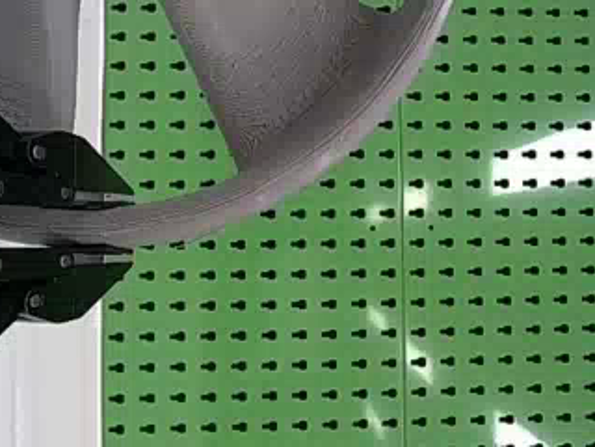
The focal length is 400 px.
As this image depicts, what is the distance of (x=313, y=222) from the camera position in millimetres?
672

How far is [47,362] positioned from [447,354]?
595 millimetres

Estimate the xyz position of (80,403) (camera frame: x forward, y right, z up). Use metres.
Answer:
(0.583, -0.320, -0.266)

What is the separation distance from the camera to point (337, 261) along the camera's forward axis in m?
0.671

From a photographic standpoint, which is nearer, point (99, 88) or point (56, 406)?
point (56, 406)

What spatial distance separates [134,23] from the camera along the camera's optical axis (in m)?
0.671

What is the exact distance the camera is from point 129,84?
66.6 cm

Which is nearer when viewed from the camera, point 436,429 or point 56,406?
point 56,406

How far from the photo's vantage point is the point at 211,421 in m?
0.650

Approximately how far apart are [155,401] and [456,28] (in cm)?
80.8

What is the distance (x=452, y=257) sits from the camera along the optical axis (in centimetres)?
68.0

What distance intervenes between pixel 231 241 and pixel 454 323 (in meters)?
0.399

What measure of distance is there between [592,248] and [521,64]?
0.342 metres

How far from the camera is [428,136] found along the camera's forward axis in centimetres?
68.7

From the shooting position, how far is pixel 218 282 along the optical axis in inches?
26.02

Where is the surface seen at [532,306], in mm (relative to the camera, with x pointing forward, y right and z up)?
(681, 401, -141)

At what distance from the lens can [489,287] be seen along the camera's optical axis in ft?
2.231

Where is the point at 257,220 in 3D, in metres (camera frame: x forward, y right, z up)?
(0.670, -0.066, 0.005)

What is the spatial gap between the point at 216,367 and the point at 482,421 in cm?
45.8

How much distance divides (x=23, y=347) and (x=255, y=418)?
1.196ft
